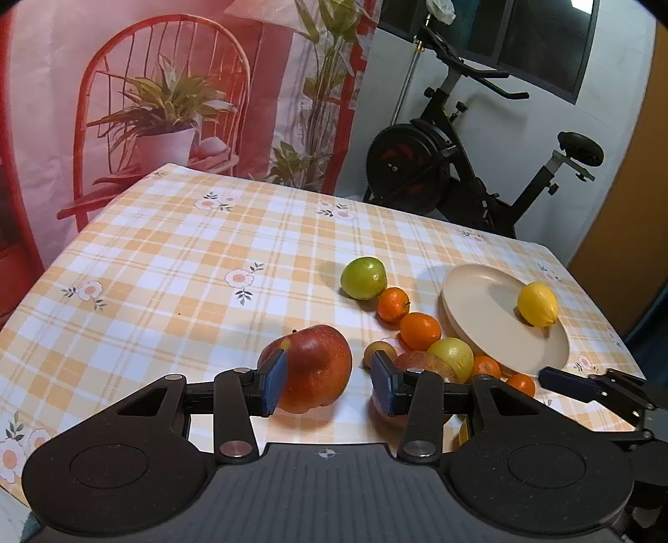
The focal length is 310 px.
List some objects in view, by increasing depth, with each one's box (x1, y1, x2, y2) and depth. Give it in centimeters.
- green apple: [428, 337, 474, 383], 24.2 cm
- small brown fruit: [363, 341, 397, 369], 25.8 cm
- green apple: [341, 257, 387, 300], 31.1 cm
- yellow lemon: [517, 282, 559, 327], 33.1 cm
- beige plate: [442, 264, 569, 376], 36.9 cm
- red wooden chair: [57, 14, 250, 231], 43.5 cm
- potted green plant: [86, 55, 236, 173], 48.4 cm
- black exercise bike: [364, 26, 604, 238], 129.9 cm

